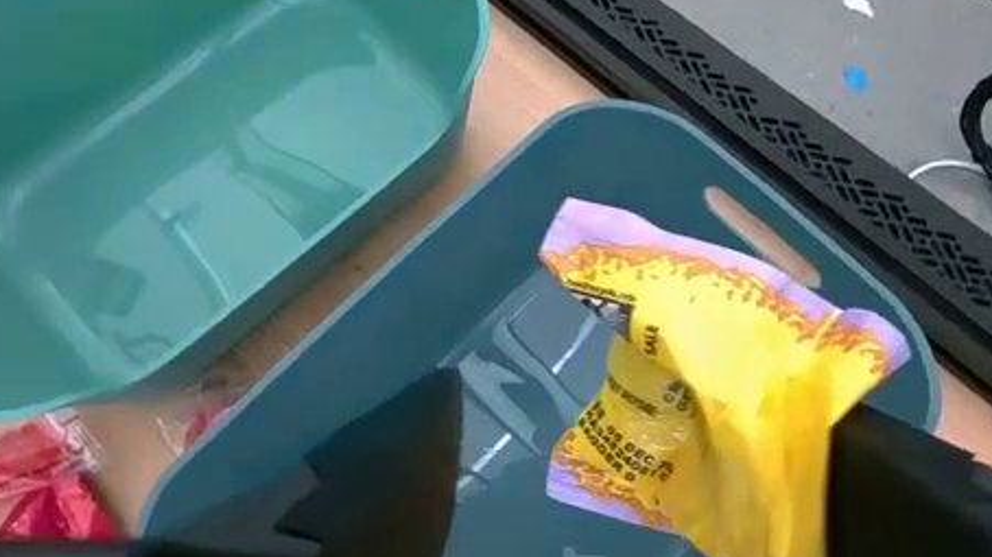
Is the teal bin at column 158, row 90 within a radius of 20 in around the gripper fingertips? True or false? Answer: true
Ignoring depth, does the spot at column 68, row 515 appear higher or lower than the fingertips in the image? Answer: In the image, the spot at column 68, row 515 appears lower than the fingertips.
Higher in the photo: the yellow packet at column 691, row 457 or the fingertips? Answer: In the photo, the fingertips appear higher than the yellow packet at column 691, row 457.
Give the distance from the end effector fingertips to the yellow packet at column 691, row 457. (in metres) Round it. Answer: My estimate: 0.02 m.
